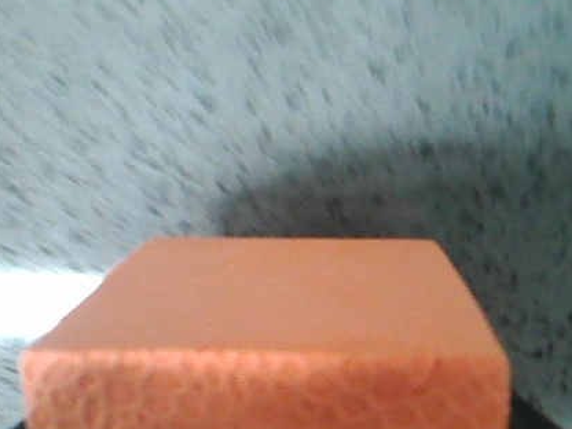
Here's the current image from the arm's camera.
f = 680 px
### Camera-to-spot at pixel (319,376) range (cm)? Tell me briefly.
Looks like 8.2 cm.

### What's the as-the-crow-flies distance from the spot at pixel (319,376) to the spot at pixel (296,355) (cm)? Tell me briefly.
I get 0.4 cm.

### What's the depth to the spot at pixel (392,21) (cm)? Tell me briefly.
Around 15.0 cm.

### Find which of the spot at pixel (136,363) and the spot at pixel (557,244) lies farther from the camera. Tell me briefly.
The spot at pixel (557,244) is farther.

